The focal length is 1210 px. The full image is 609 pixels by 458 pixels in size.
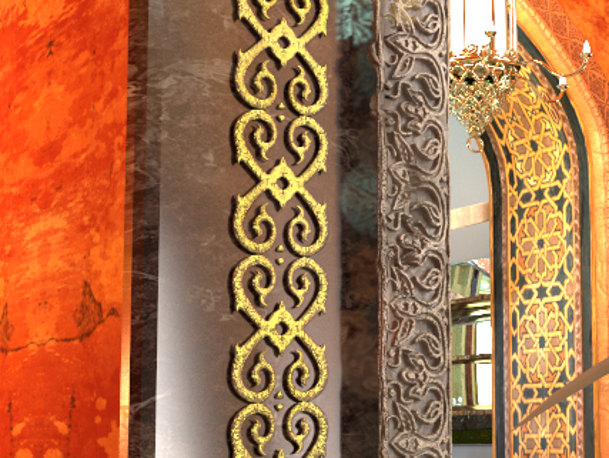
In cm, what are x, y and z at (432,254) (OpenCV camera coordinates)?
(32, 6, 305)

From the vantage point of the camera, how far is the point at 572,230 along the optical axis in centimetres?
799

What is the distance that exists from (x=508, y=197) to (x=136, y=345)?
612 cm

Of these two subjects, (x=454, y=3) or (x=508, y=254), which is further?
(x=508, y=254)

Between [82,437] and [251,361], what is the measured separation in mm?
424

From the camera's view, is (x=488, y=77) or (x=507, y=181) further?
(x=507, y=181)

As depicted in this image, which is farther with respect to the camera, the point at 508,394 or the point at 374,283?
the point at 508,394

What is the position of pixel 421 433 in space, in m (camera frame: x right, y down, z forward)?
(0.29, 0.50, 2.99)

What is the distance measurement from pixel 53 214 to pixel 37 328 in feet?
0.96

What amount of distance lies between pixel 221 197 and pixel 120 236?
9.2 inches

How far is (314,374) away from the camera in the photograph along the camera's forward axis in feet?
9.74

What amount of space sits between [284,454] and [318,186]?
25.6 inches

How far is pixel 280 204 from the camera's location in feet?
9.74

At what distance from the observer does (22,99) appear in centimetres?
354

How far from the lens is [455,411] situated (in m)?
9.29

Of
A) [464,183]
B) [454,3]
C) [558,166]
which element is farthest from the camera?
[464,183]

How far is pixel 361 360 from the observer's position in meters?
3.04

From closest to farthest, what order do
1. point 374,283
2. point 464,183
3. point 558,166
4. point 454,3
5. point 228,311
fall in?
point 228,311, point 374,283, point 454,3, point 558,166, point 464,183

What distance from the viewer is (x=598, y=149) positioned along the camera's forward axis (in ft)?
25.7

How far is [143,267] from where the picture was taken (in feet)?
9.21

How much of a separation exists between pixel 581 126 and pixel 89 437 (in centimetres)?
558

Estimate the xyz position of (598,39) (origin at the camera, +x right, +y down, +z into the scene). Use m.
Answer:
(1.93, -1.28, 8.00)

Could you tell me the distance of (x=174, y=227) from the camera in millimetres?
2850
